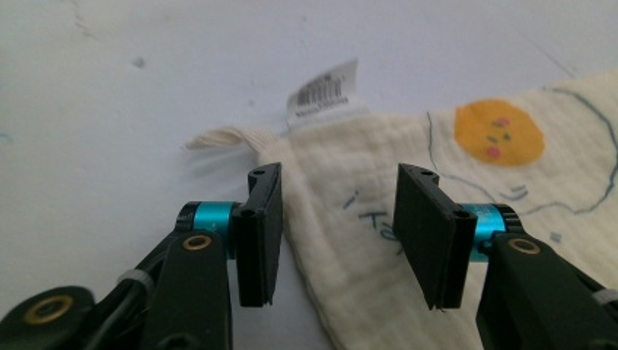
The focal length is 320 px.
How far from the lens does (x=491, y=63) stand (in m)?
0.157

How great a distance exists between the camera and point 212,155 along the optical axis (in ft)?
0.411

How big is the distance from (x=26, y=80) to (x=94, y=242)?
0.298 ft

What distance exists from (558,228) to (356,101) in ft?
0.296

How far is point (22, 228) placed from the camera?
0.354ft

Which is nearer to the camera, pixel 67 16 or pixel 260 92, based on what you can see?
pixel 260 92

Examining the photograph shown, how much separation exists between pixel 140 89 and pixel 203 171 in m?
0.054

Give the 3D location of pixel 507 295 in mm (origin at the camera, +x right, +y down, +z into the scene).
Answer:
(39, 23, 61)

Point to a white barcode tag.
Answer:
(324, 91)

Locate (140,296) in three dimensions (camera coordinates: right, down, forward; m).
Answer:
(-0.032, 0.023, 0.060)

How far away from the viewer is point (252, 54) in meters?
0.154

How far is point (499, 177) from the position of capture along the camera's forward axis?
12.5 centimetres

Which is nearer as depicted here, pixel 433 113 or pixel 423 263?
pixel 423 263

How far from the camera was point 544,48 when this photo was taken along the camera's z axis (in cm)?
16.4

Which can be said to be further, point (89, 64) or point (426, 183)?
point (89, 64)

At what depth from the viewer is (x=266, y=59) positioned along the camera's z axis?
6.02 inches

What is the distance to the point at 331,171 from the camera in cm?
10.4

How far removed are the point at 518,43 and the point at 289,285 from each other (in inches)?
6.70
